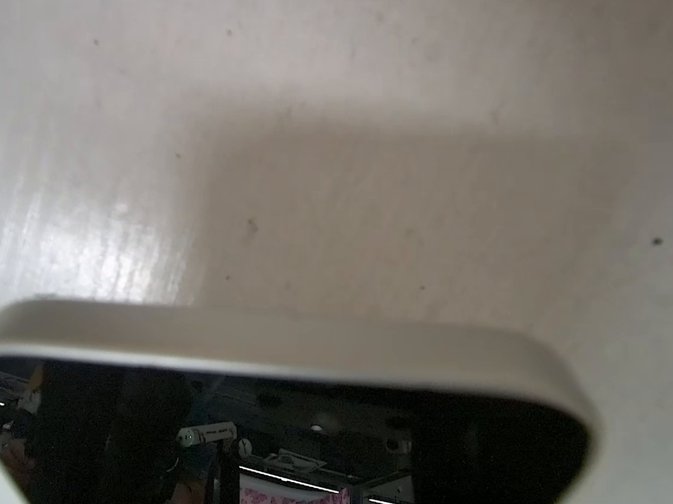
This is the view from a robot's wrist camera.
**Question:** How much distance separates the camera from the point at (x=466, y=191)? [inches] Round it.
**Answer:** 3in

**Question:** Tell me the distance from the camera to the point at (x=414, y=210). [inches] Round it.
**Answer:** 3in

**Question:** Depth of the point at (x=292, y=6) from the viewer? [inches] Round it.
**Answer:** 3in

